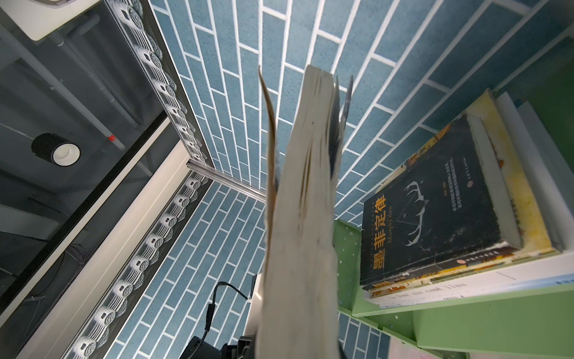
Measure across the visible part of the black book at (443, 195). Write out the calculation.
Real span ≈ 20.8 cm
Endpoints: (363, 216), (503, 180)
Span in the image = √((503 - 363)² + (216 - 180)²) = 145 px
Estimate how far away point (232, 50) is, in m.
0.350
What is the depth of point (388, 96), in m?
0.319
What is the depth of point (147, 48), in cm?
42.5
